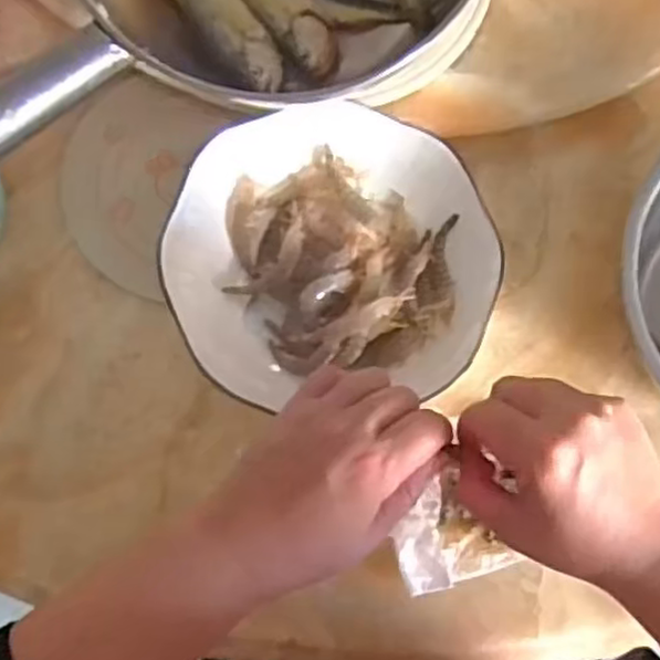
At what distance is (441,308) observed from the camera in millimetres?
469

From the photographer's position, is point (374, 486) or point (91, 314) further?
point (91, 314)

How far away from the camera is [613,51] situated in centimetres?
49.0

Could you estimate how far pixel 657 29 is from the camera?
19.26 inches

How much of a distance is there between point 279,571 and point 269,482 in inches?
1.52

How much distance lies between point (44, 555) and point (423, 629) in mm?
231

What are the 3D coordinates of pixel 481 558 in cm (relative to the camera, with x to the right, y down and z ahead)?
(9.4, 14.2, 44.5)

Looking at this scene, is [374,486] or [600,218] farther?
[600,218]

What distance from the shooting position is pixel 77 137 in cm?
53.0

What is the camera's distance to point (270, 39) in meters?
0.48

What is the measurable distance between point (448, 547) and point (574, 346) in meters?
0.15

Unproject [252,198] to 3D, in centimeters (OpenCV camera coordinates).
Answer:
(-4.4, -7.7, 48.5)

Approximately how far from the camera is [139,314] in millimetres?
492

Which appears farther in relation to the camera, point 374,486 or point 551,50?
point 551,50

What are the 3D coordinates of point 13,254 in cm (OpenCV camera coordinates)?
(-19.3, -4.3, 51.3)

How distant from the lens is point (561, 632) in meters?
0.43

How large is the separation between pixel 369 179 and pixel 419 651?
29.4cm

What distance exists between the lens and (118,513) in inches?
18.48

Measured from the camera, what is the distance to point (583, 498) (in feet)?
1.00

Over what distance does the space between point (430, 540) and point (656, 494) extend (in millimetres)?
158
